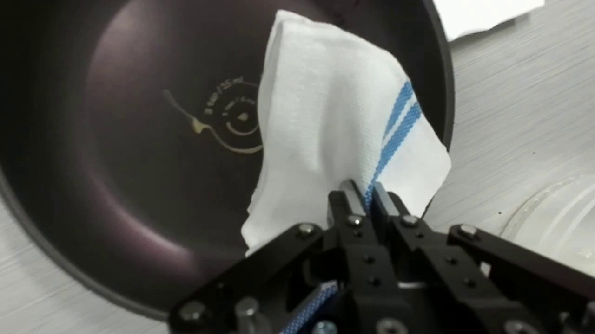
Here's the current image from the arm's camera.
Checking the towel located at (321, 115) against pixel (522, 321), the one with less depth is pixel (522, 321).
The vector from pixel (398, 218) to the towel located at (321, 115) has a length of 2.6 in.
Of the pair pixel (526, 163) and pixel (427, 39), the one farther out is pixel (526, 163).
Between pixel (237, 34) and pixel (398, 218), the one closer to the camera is pixel (398, 218).
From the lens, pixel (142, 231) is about 10.4 in away.
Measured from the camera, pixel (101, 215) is 10.0 in away.
